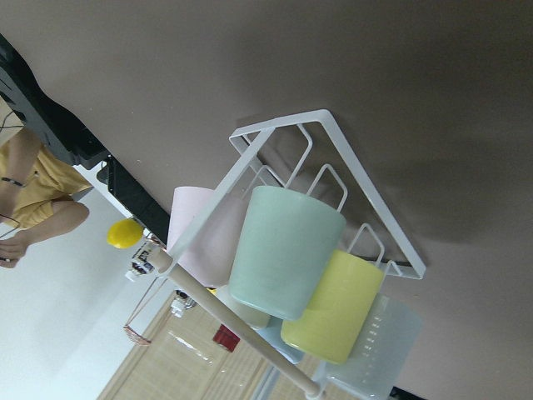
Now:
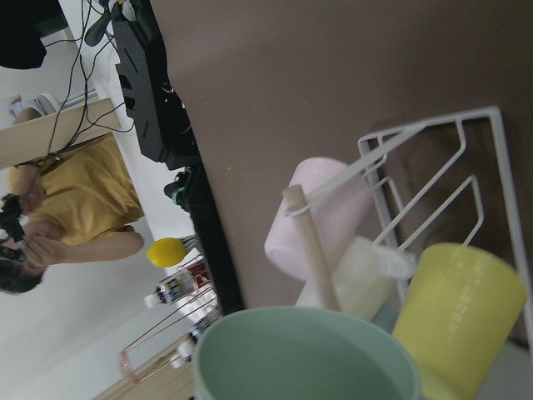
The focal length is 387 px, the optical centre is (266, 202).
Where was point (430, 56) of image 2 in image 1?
[256, 65]
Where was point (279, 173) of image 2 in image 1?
[182, 163]
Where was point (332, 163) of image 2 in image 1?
[198, 191]
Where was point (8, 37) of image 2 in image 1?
out of view
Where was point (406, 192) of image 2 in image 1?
[285, 169]
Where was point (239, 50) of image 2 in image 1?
[93, 62]
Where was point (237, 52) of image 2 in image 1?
[93, 64]
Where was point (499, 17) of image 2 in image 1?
[295, 31]
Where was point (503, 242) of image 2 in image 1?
[369, 205]
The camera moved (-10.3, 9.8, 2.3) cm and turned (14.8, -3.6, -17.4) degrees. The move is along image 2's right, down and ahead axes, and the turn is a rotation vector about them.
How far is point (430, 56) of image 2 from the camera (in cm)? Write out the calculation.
In image 1: (256, 65)
Lens distortion: small
Corrected for the turn = (256, 65) rotated by (-14.8, 3.6, 17.4) degrees = (305, 175)
Shift in x = 305 - 430 = -125 px
Pixels from centre = 305 - 266 = 39 px
Depth = (focal length · move right - pixels from centre · move ahead) / shift = (387 · (-10.3) - 39 · 2.3) / (-125) = (-3986.1 - 89.7) / (-125) = -4075.8 / (-125) = 32.6 cm
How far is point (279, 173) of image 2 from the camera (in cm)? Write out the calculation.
In image 1: (182, 163)
Lens distortion: small
Corrected for the turn = (182, 163) rotated by (-14.8, 3.6, 17.4) degrees = (207, 242)
Shift in x = 207 - 279 = -72 px
Pixels from centre = 207 - 266 = -59 px
Depth = (focal length · move right - pixels from centre · move ahead) / shift = (387 · (-10.3) - (-59) · 2.3) / (-72) = (-3986.1 - (-135.7)) / (-72) = -3850.4 / (-72) = 53.5 cm
